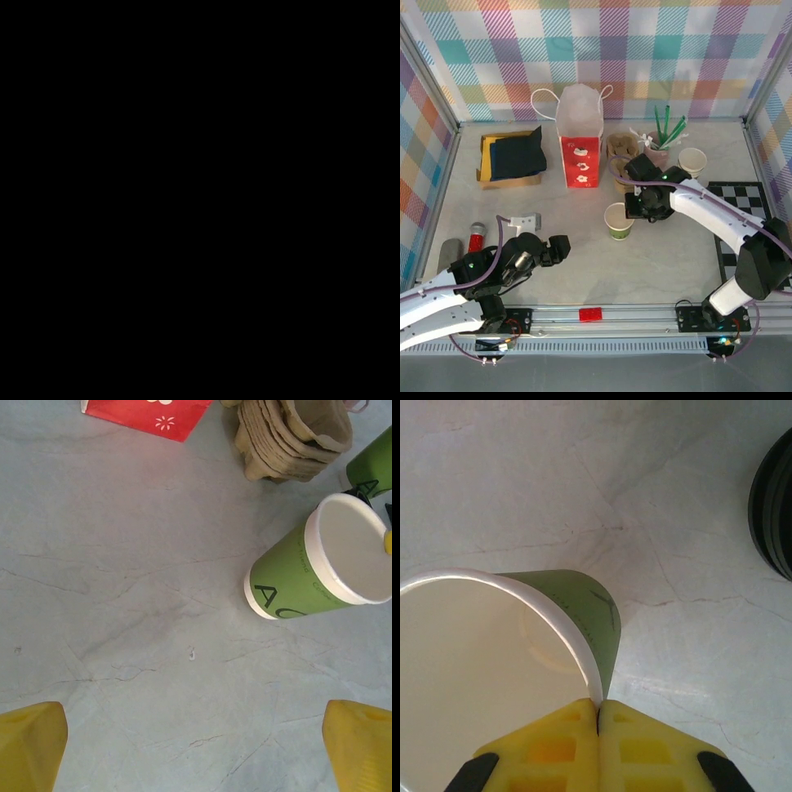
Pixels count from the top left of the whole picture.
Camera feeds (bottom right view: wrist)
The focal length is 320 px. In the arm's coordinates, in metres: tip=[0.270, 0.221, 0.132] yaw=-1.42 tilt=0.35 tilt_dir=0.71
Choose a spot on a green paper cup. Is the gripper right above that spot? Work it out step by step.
Green paper cup: pixel (457, 669)
Where the gripper would land: (632, 621)
Offset right in the picture ≈ -0.070 m
Offset up in the picture ≈ -0.004 m
Picture right, in the arm's axes = (cos(yaw), sin(yaw)) = (cos(-1.42), sin(-1.42)) = (0.150, -0.989)
Picture up, in the arm's axes = (-sin(yaw), cos(yaw)) = (0.989, 0.150)
Move = offset right · picture right + offset up · picture up = -0.070 · (0.150, -0.989) + (-0.004) · (0.989, 0.150) = (-0.014, 0.069) m
New position = tip + move = (0.270, 0.221) + (-0.014, 0.069) = (0.256, 0.290) m
Length of the move = √((-0.014)² + 0.069²) = 0.070 m
Lined up (within 0.02 m)? 0.070 ≥ 0.02, so no
